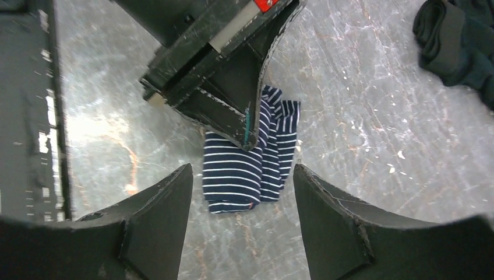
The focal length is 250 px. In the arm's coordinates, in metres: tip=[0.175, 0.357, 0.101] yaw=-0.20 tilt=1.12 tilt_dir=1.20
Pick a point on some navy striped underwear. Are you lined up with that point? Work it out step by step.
Navy striped underwear: at (244, 175)
Where the gripper would land if lowered vertically: (220, 175)
Error right in the picture: about 0.019 m
Error up in the picture: about 0.001 m
Picture right, in the arm's axes = (cos(yaw), sin(yaw)) = (cos(-0.20), sin(-0.20)) = (0.980, -0.199)
Picture up, in the arm's axes = (-sin(yaw), cos(yaw)) = (0.199, 0.980)
Move = error right * picture right + error up * picture up = 0.019 * (0.980, -0.199) + 0.001 * (0.199, 0.980) = (0.019, -0.003) m
Goal = tip + move = (0.175, 0.357) + (0.019, -0.003) = (0.194, 0.354) m
Length of the move = sqrt(0.019^2 + (-0.003)^2) = 0.019 m
Lined up (within 0.02 m)? 0.019 < 0.02, so yes
